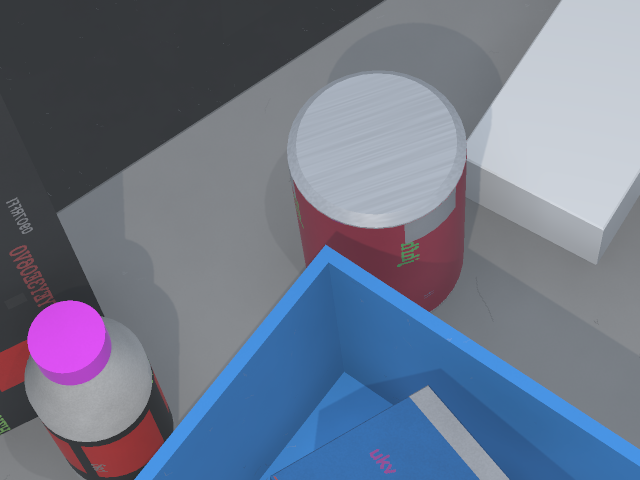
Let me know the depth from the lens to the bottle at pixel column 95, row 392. around 634 mm
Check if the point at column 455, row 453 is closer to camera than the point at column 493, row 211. yes
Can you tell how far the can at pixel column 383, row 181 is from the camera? around 659 mm
